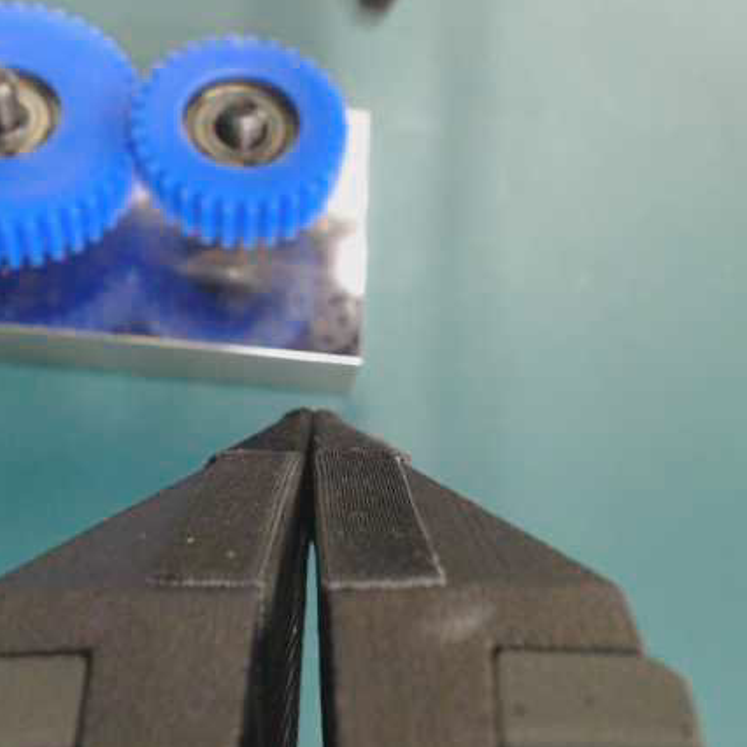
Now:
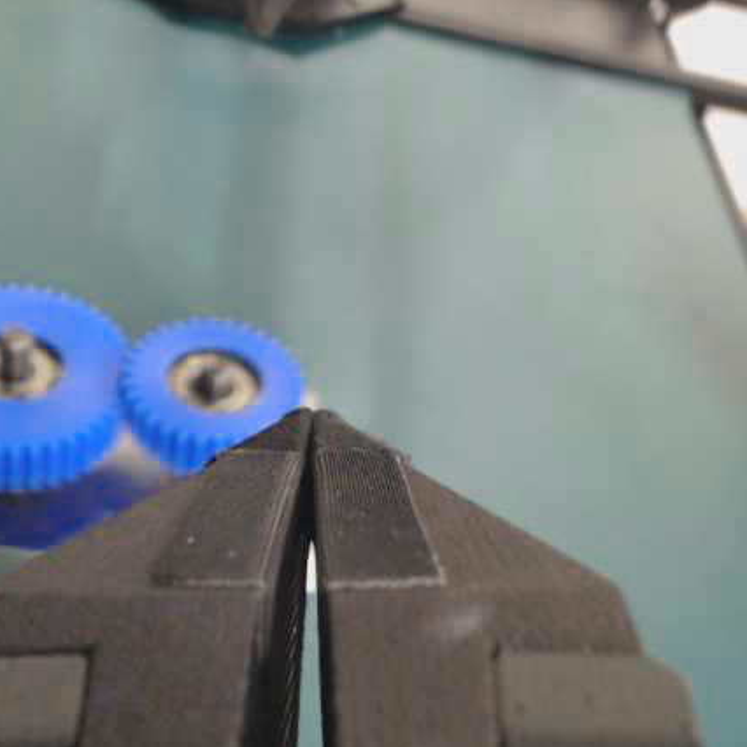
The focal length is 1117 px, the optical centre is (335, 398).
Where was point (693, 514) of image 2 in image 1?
out of view
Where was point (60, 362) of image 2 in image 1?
[56, 103]
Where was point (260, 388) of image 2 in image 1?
[296, 129]
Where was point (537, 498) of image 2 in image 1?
[627, 230]
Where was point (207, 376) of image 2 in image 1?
[232, 116]
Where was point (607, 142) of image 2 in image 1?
out of view
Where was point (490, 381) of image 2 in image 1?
[577, 81]
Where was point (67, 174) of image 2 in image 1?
out of view
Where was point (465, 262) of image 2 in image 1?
out of view
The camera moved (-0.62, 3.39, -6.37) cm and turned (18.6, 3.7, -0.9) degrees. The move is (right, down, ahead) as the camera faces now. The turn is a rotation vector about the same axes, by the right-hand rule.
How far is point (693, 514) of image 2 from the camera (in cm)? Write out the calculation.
Match in image 1: out of view, so can't triangulate
Depth by eye ≈ 51.2 cm
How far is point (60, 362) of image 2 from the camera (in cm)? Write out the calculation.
Match in image 1: (56, 103)
Lens distortion: small
Without the rotation = (56, 103) rotated by (-18.6, -3.7, 0.9) degrees = (-10, 466)
Disparity in y = 466 − 362 = 104 px
Pixels from centre = 466 − 398 = 68 px
Depth = (focal length × move down − pixels from centre × move ahead) / disparity = (1117 × 3.39 − 68 × (-6.37)) / 104 = (3786.63 − (-433.16)) / 104 = 4219.79 / 104 = 40.6 cm
